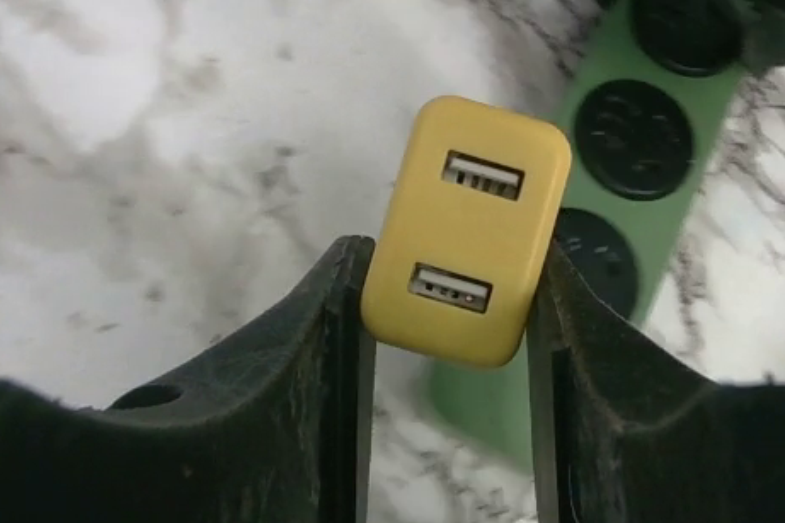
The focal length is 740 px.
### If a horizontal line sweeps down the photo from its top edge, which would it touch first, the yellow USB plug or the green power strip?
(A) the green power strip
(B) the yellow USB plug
(A)

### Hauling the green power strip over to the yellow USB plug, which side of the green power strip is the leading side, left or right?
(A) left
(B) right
(A)

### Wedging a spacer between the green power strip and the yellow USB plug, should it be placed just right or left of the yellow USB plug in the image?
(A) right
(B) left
(A)

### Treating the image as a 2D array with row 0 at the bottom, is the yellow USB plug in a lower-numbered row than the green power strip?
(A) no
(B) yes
(B)

